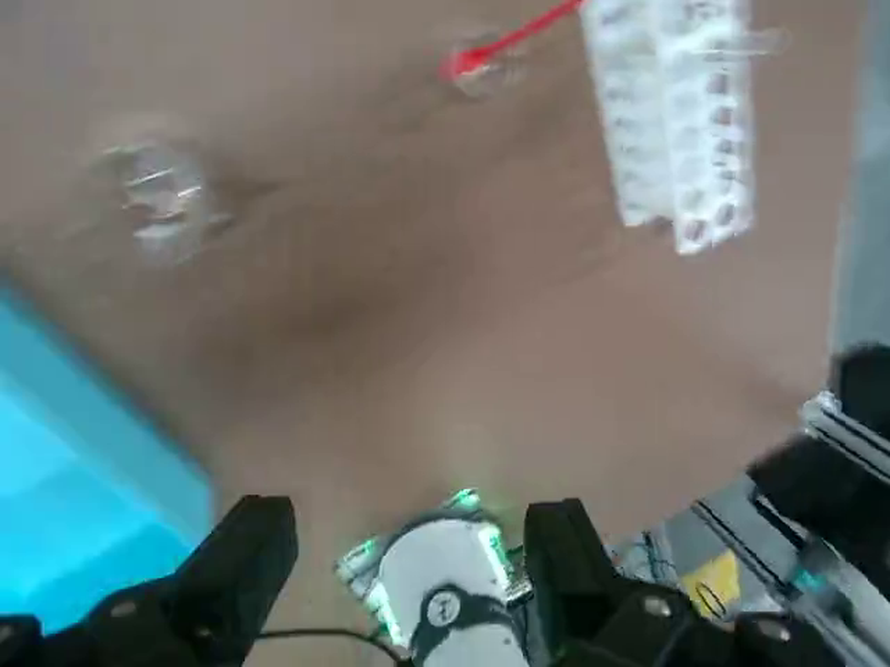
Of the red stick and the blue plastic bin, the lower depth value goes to the red stick.
